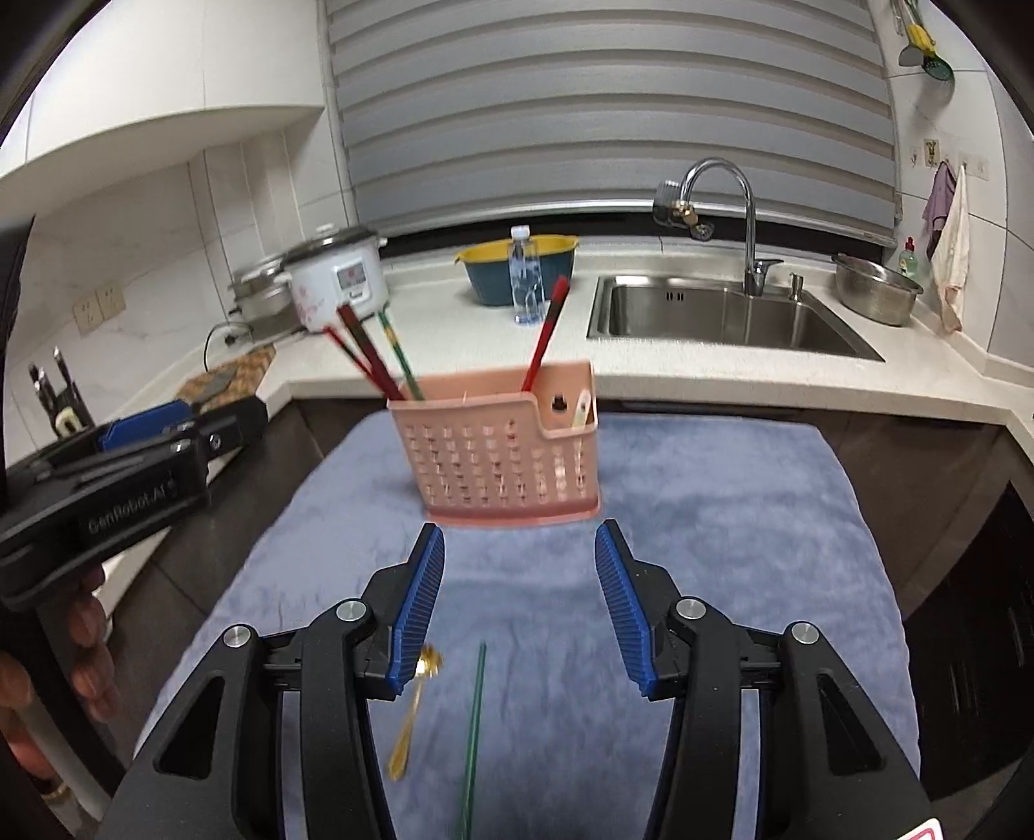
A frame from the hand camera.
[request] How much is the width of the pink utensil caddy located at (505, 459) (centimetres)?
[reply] My estimate is 17.8 cm.
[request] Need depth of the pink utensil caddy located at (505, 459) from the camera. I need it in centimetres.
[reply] Close to 35.8 cm.
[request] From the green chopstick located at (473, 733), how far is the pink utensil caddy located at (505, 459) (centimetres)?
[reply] Looks like 23.4 cm.
